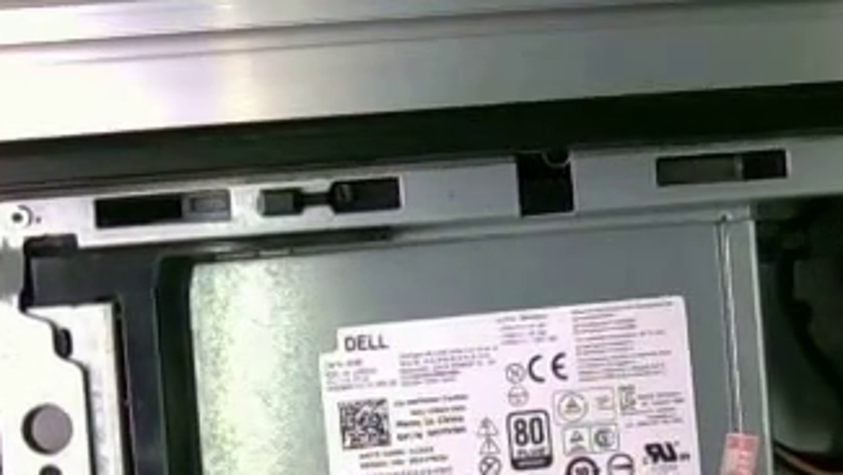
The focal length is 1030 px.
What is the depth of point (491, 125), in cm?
20.5
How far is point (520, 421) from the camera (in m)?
0.216
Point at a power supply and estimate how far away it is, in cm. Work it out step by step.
Pixel: (463, 424)
Opposite edges: (199, 441), (762, 390)
Size in the image = √((762 - 199)² + (441 - 390)²) = 565 px
True size ≈ 11.8 cm
Distance from the camera = focal length × true size / size in the image = 1030 × 11.8 / 565 = 21.5 cm
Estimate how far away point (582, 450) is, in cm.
21.7
